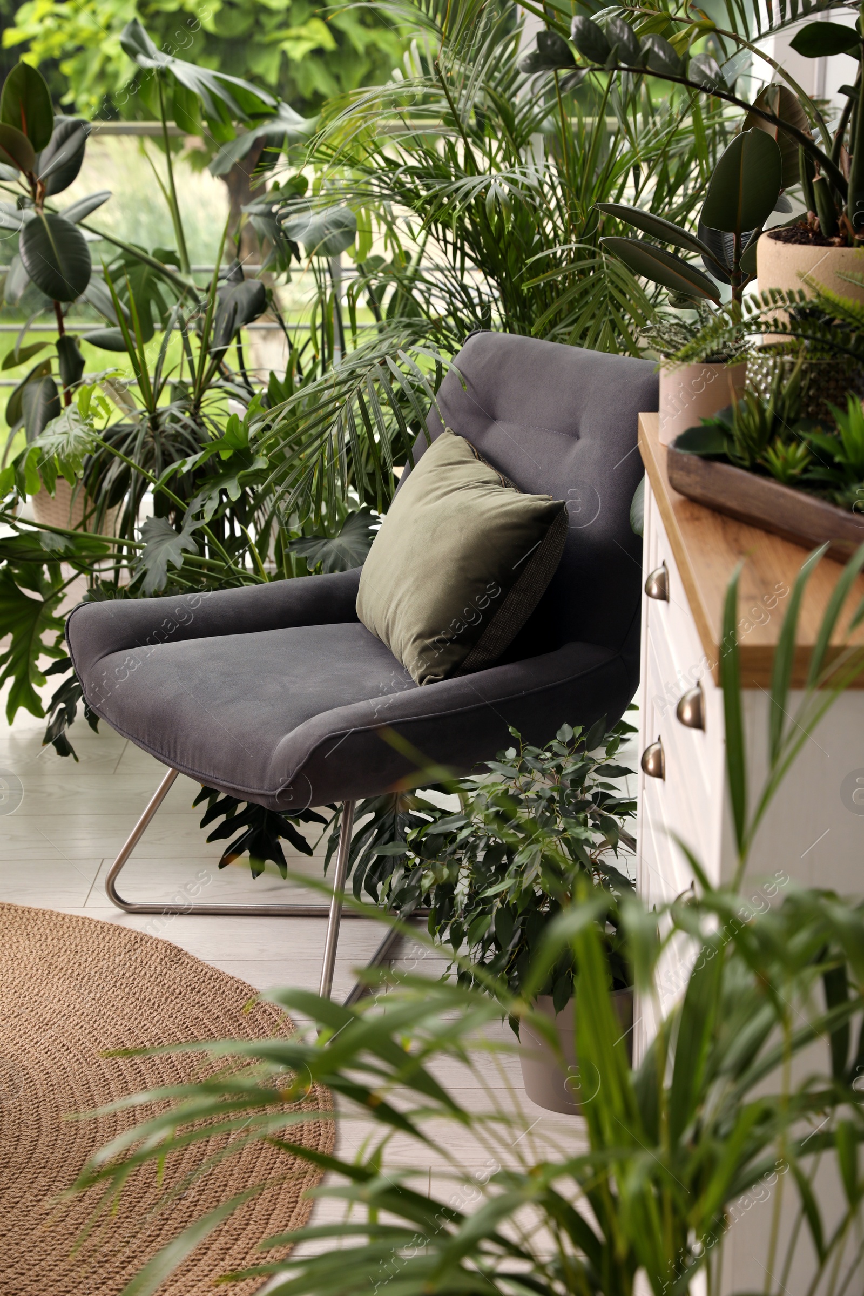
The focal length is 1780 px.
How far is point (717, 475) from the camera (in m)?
1.86
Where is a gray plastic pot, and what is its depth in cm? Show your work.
Location: (548, 1066)
Edges: (531, 1100), (618, 990)
Size in pixels = √((618 − 531)² + (1100 − 990)²) = 140 px
Real size ≈ 18.4 cm
Distance = focal length × real size / size in pixels = 1780 × 18.4 / 140 = 233.9 cm
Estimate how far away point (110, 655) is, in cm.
271.2
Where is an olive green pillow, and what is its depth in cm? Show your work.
Location: (459, 562)
Edges: (412, 677), (495, 470)
Size in pixels = √((495 − 412)² + (677 − 470)²) = 223 px
Real size ≈ 31.5 cm
Distance = focal length × real size / size in pixels = 1780 × 31.5 / 223 = 251.4 cm
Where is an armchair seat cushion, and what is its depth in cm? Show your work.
Location: (311, 697)
Edges: (78, 674), (618, 713)
Size in pixels = √((618 − 78)² + (713 − 674)²) = 541 px
Real size ≈ 75.7 cm
Distance = focal length × real size / size in pixels = 1780 × 75.7 / 541 = 249.1 cm
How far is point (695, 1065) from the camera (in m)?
1.47
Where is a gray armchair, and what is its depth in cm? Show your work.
Location: (341, 681)
Edges: (108, 883), (657, 396)
Size in pixels = √((657 − 108)² + (883 − 396)²) = 734 px
Real size ≈ 105.1 cm
Distance = focal length × real size / size in pixels = 1780 × 105.1 / 734 = 254.9 cm
